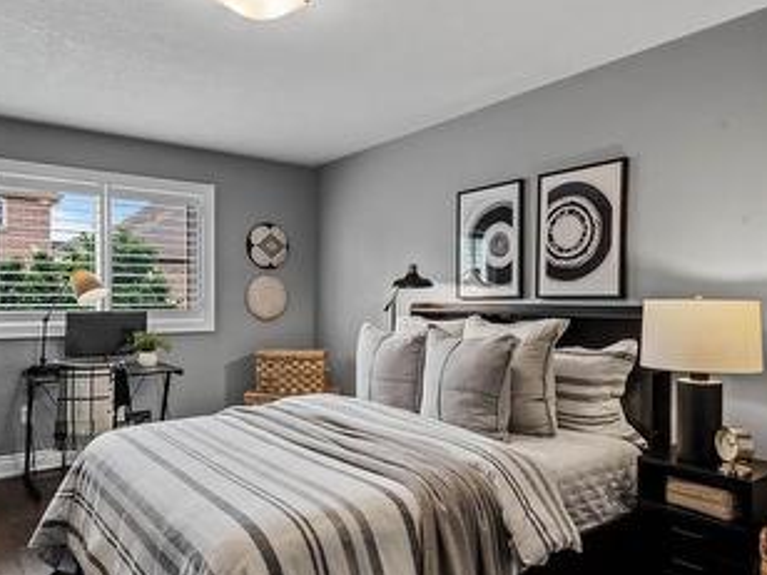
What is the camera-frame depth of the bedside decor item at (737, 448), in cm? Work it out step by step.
Opposite edges: (734, 426), (734, 472)
True size across the view ≈ 18.3 cm
Size in the image = 472 − 426 = 46 px
Focal length ≈ 580 px
Distance from the camera = focal length × true size / size in the image = 580 × 18.3 / 46 = 230.7 cm
